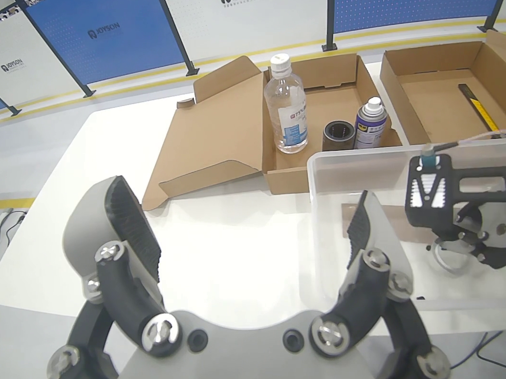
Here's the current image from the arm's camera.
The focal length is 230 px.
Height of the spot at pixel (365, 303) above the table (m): 0.272
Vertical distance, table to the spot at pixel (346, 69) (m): 0.035
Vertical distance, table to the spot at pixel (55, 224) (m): 0.000
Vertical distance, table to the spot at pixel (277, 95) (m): 0.133
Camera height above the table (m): 0.358
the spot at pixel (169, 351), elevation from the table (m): 0.294
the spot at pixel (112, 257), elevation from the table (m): 0.288
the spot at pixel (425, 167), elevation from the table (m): 0.155
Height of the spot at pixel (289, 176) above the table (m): 0.055
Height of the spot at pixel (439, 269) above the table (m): 0.000
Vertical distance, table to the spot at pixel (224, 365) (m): 0.291
